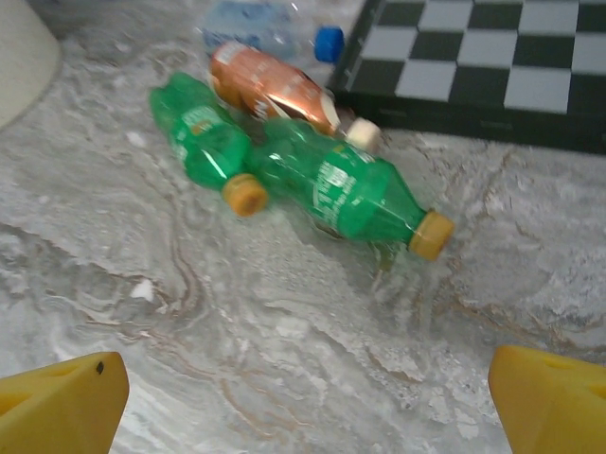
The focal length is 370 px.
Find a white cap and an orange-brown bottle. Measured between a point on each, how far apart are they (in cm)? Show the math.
White cap: pixel (363, 136), depth ≈ 29.4 cm
Orange-brown bottle: pixel (256, 82), depth ≈ 31.3 cm
Gap across the image ≈ 10.1 cm
Depth gap = 31.3 − 29.4 = 1.9 cm
Distance = √(gap across the image² + depth gap²) = √(10.1² + 1.9²) = 10.3 cm
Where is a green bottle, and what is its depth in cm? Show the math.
Pixel: (211, 146)
Opposite edges: (184, 167), (236, 126)
Size in the image = √((236 − 184)² + (167 − 126)²) = 66 px
Physical size ≈ 5.4 cm
Distance = focal length × physical size / size in the image = 370 × 5.4 / 66 = 30.3 cm
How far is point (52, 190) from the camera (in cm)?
38.8
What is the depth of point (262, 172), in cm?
28.6
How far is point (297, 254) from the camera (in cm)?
29.2
